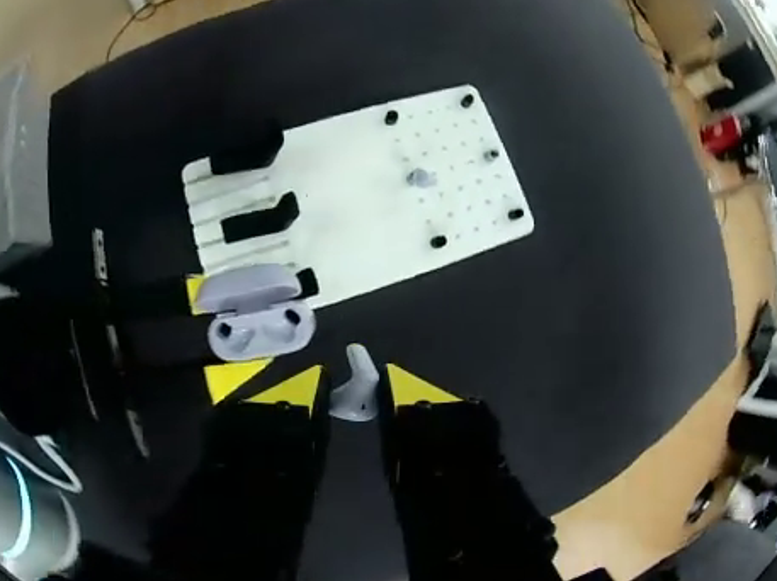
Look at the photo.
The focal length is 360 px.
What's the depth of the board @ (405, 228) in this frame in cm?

roughly 30.5cm

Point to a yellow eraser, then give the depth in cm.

I can't tell, because I don't see any yellow eraser.

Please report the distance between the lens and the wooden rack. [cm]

There isn't a wooden rack in this view.

